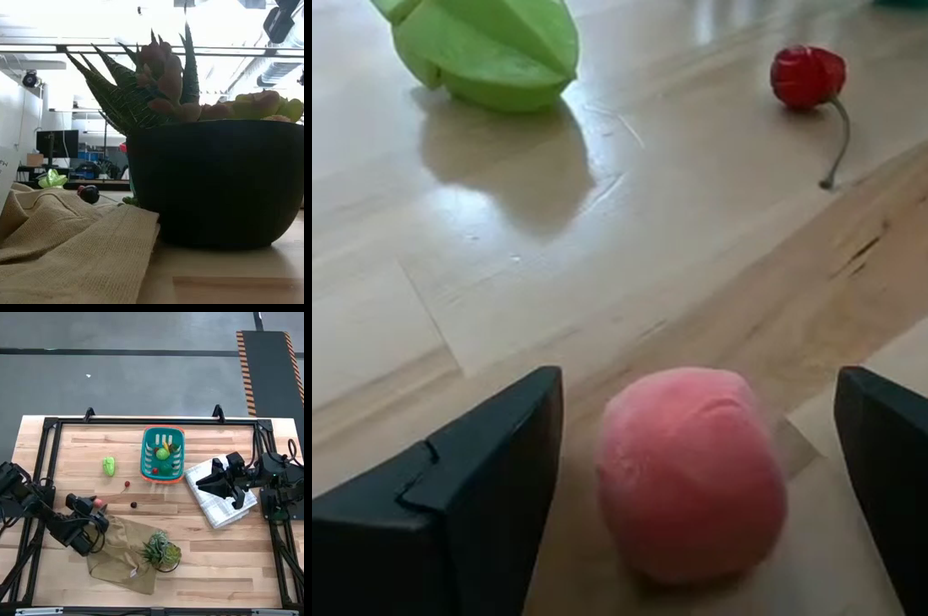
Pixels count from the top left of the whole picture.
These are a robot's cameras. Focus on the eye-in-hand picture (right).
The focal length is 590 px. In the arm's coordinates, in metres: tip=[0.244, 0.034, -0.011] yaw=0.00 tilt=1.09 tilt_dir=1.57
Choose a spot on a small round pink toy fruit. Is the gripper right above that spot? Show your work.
Small round pink toy fruit: at (691, 475)
Spot straight below the gripper: (709, 420)
Offset right in the image ≈ -0.006 m
Offset up in the image ≈ -0.025 m
Image right, in the arm's axes = (cos(yaw), sin(yaw)) = (cos(0.00), sin(0.00)) = (1.000, 0.000)
Image up, in the arm's axes = (-sin(yaw), cos(yaw)) = (0.000, 1.000)
Move = offset right × image right + offset up × image up = -0.006 × (1.000, 0.000) + (-0.025) × (0.000, 1.000) = (-0.006, -0.025) m
Target = tip + move = (0.244, 0.034) + (-0.006, -0.025) = (0.238, 0.009) m
Distance to move = √((-0.006)² + (-0.025)²) = 0.026 m
Lined up (within 0.02 m)? 0.026 ≥ 0.02, so no
